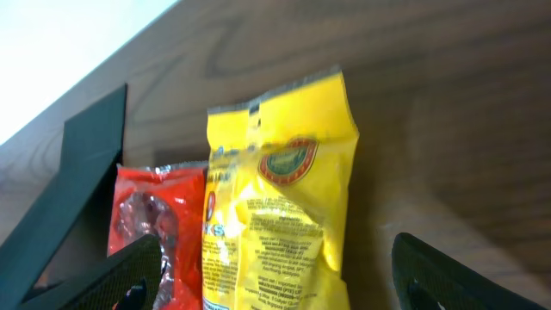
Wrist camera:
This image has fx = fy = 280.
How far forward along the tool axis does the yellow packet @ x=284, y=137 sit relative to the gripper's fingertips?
About 5.4 centimeters, forward only.
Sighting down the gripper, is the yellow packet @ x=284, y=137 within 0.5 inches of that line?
No.
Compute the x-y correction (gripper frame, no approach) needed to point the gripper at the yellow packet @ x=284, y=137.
It's 0.5 centimeters to the right and 2.2 centimeters up in the gripper's frame.
